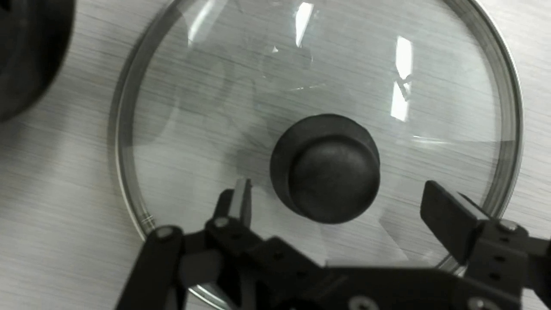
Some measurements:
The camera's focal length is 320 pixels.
How far does the camera sit from the spot at pixel <71, 267>? -> 21.2 centimeters
How far does the camera sit from the spot at pixel <414, 235>? -> 20.3 centimeters
How far does the camera sit from the spot at pixel <271, 34>? -> 17.5 centimeters
How far does the camera sit from the spot at pixel <24, 218>? -> 20.4 centimeters
How far does the camera sit from the spot at pixel <451, 33>? -> 17.6 centimeters
